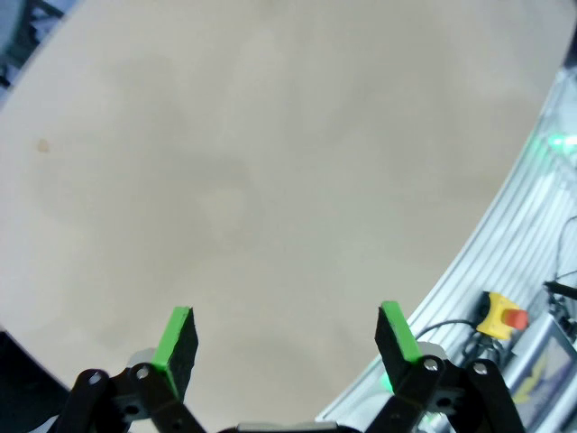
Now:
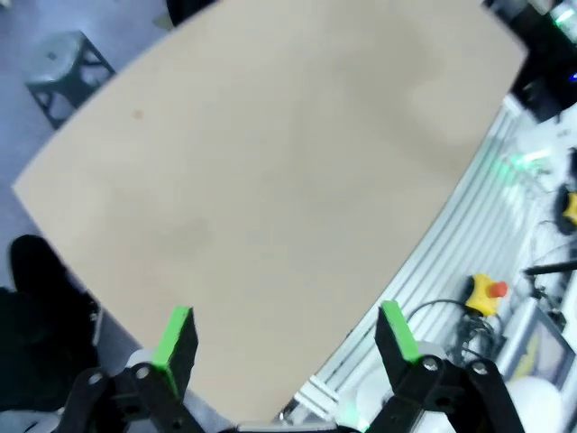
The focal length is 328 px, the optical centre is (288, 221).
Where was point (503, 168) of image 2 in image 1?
[540, 151]
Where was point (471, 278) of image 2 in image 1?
[486, 295]
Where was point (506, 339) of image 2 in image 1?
[514, 355]
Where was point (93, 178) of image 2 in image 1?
[10, 241]
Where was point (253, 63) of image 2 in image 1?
[194, 39]
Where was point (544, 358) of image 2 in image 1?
[550, 369]
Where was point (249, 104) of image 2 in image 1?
[188, 111]
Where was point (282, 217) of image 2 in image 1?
[245, 283]
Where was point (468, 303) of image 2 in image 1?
[480, 328]
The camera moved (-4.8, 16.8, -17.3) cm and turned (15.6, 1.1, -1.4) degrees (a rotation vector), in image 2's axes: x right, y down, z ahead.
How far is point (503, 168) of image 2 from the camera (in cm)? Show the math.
In image 1: (540, 151)
Lens distortion: too large to triangulate
Depth by eye ≈ 76.8 cm
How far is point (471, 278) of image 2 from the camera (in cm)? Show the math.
In image 1: (486, 295)
Lens distortion: too large to triangulate
Depth by eye ≈ 68.4 cm
